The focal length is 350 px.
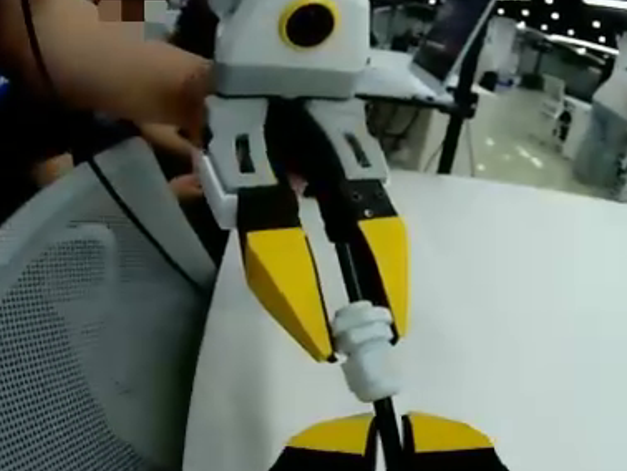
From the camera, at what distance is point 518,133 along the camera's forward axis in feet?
13.44

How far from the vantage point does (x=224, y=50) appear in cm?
14.8

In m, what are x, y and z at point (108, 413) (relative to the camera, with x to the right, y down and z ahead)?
(-0.151, 0.121, 0.195)

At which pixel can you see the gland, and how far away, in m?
[365, 349], 0.108 m

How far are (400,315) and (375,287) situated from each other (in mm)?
15

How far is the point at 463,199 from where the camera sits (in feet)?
1.85

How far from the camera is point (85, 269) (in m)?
0.23

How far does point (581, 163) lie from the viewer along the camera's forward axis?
9.684 ft

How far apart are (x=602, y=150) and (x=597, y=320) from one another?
3.59 m

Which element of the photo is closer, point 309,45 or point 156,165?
point 309,45

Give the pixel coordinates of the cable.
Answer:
(390, 470)

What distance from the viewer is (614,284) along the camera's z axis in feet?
1.27

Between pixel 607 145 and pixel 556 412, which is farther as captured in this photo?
pixel 607 145

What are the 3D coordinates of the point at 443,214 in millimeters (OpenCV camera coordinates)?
(199, -33, 512)

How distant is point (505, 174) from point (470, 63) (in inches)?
105.55

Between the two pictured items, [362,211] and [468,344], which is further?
[468,344]

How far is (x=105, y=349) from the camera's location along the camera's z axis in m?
0.22

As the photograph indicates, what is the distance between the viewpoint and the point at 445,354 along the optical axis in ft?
0.97

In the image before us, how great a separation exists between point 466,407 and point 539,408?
74mm
